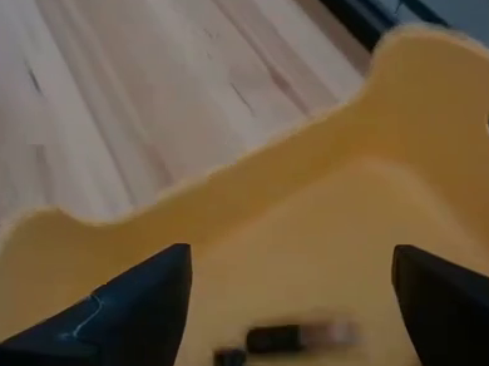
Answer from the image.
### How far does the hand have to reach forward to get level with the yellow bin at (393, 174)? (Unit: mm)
111 millimetres

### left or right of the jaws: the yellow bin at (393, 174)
right

